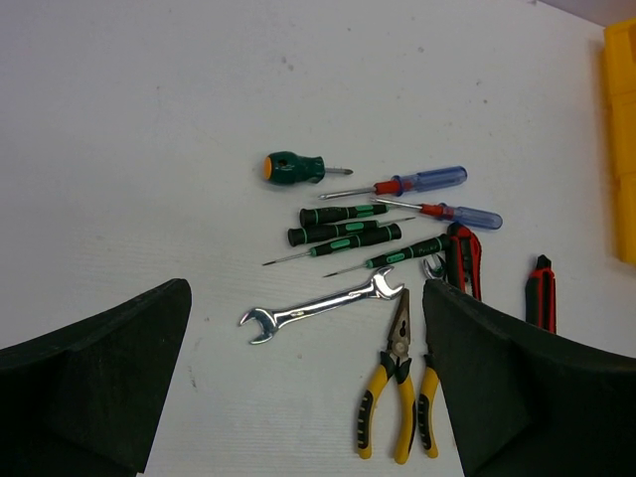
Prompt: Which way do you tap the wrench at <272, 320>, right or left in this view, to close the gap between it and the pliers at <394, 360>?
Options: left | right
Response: right

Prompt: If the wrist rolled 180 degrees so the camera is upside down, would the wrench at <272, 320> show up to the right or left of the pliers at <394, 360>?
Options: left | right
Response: right

